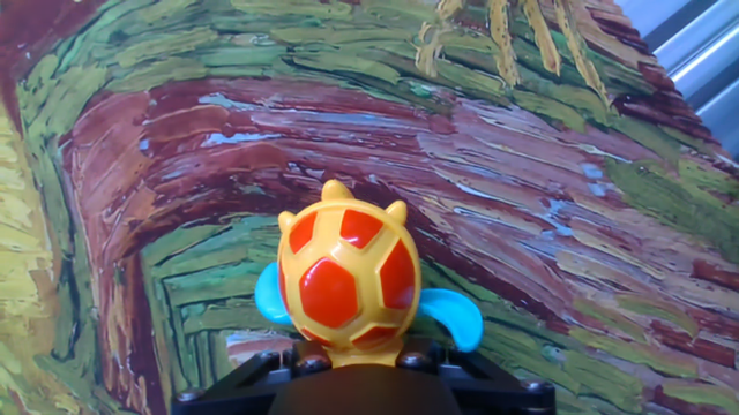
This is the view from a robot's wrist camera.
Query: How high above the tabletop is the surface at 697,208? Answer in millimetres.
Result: 0
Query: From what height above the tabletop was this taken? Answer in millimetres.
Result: 281
